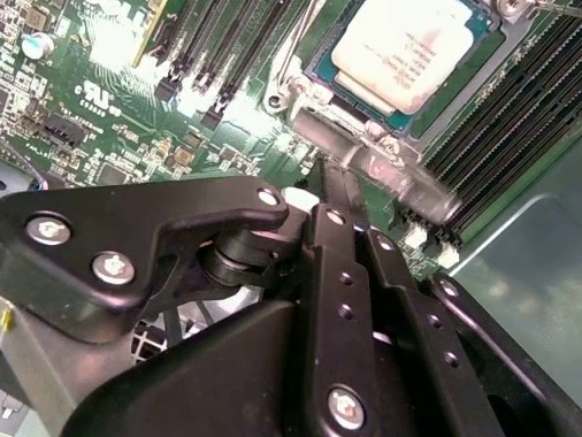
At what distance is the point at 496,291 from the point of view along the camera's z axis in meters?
0.20

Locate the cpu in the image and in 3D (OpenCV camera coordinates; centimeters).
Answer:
(411, 32), at (4.5, -7.0, 17.0)

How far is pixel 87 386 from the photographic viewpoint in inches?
2.61

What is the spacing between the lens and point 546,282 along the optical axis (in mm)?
180

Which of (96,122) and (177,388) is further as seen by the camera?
(96,122)

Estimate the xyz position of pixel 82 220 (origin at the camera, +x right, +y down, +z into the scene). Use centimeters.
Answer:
(-3.6, 0.0, 7.9)

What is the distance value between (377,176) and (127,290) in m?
0.16

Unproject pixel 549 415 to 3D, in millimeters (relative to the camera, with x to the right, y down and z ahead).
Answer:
(53, 40, 92)

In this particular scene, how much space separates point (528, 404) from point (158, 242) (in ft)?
0.28

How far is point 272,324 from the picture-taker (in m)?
0.09

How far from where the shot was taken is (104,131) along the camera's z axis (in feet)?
0.67

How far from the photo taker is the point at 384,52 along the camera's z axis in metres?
0.17

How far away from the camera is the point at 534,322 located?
0.17m

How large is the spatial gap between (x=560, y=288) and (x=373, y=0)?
5.10 inches

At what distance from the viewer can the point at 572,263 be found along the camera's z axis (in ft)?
0.57

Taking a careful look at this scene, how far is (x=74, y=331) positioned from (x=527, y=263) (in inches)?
7.18

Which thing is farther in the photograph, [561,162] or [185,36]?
[561,162]

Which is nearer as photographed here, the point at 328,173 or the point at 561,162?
the point at 328,173
